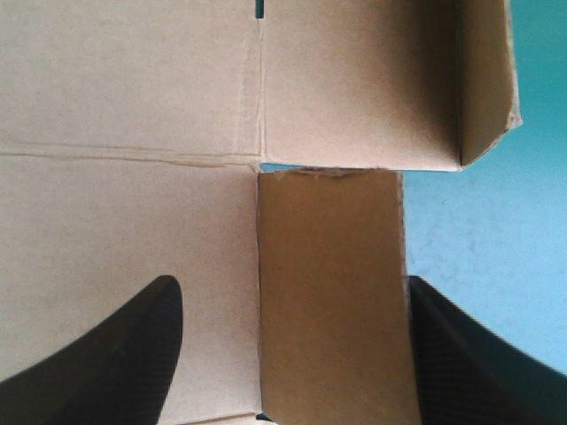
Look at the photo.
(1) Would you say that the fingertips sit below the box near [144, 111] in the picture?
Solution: yes
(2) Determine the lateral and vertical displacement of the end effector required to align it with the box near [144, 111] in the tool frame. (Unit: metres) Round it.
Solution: left: 0.05, up: 0.04
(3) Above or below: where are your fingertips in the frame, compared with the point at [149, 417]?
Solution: above
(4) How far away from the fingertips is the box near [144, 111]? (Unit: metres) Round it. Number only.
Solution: 0.09
